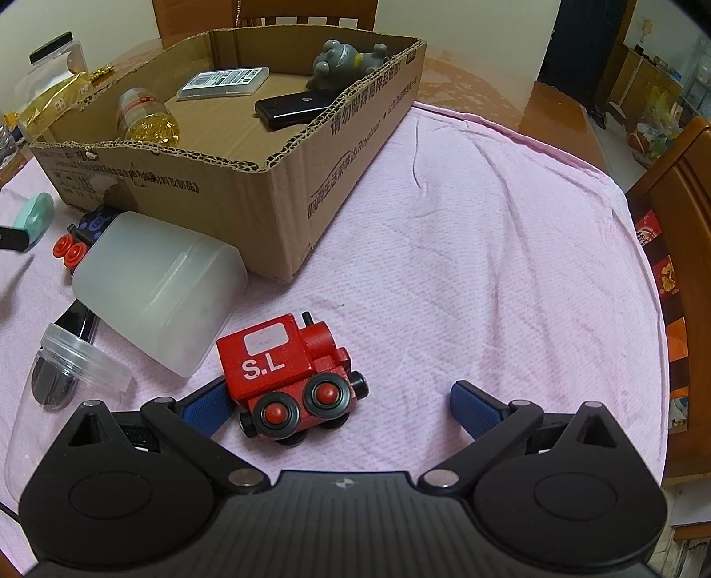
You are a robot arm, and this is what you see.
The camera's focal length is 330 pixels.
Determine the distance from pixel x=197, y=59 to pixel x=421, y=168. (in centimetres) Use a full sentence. The 3D distance between pixel x=197, y=59 and pixel x=421, y=168 comes to 29.4 centimetres.
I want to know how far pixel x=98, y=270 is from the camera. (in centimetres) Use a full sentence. The camera sees pixel x=98, y=270 at a depth of 13.4 centimetres.
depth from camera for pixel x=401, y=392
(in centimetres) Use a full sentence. Along the camera's viewing axis, pixel x=401, y=392 is 15.0 centimetres out.
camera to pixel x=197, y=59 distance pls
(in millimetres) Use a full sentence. Seen from the camera, pixel x=197, y=59 lies at a depth of 274 millimetres.
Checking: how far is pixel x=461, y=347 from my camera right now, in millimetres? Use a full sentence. In this image, the depth of pixel x=461, y=347 is roughly 160 millimetres.
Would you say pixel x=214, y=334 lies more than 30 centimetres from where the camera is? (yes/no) no
